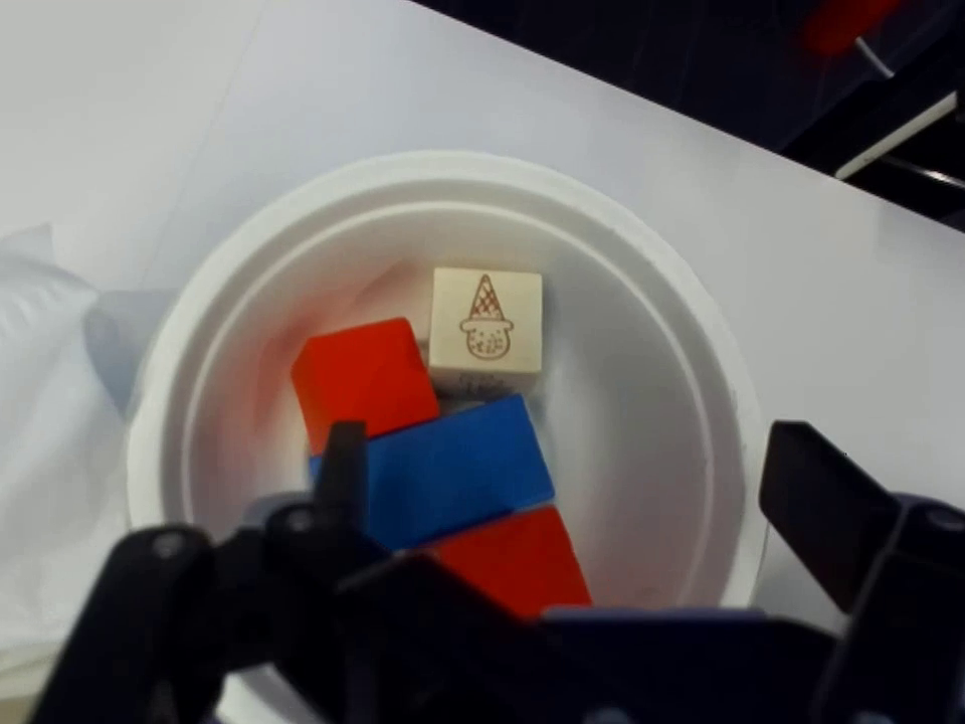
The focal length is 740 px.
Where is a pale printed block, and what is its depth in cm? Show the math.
Position in the image: (487, 303)
Edge pixels: (430, 331), (542, 337)
Size in the image = √((542 − 430)² + (337 − 331)²) = 112 px
Physical size ≈ 3.1 cm
Depth = focal length × physical size / size in the image = 740 × 3.1 / 112 = 20.5 cm
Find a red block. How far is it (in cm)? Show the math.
Position in the image: (362, 380)
Edge pixels: (298, 400), (422, 363)
Size in the image = √((422 − 298)² + (400 − 363)²) = 129 px
Physical size ≈ 3.6 cm
Depth = focal length × physical size / size in the image = 740 × 3.6 / 129 = 20.7 cm
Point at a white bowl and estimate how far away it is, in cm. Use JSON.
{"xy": [643, 408], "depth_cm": 22.4}
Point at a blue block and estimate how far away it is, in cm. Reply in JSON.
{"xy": [455, 469], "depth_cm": 19.4}
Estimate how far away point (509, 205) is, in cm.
20.4
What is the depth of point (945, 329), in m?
0.274
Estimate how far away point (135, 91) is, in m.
0.244
